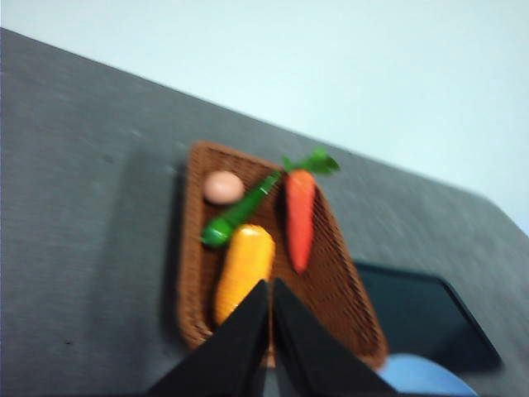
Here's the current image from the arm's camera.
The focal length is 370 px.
Operator: How far left/right must the TCP travel to sit in line with the basket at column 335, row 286? I need it in centimeters.
Robot: right: 7.1 centimetres
Operator: Do you know how far the fingertips are from the carrot? I need it in centimeters.
Robot: 35.9 centimetres
Operator: How far in front of the tool tip does the basket sit along the gripper's axis, ignoring sideways offset? I need it in centimeters.
Robot: 25.3 centimetres
Operator: the corn less than 50 centimetres from the end effector fingertips
Answer yes or no.
Robot: yes
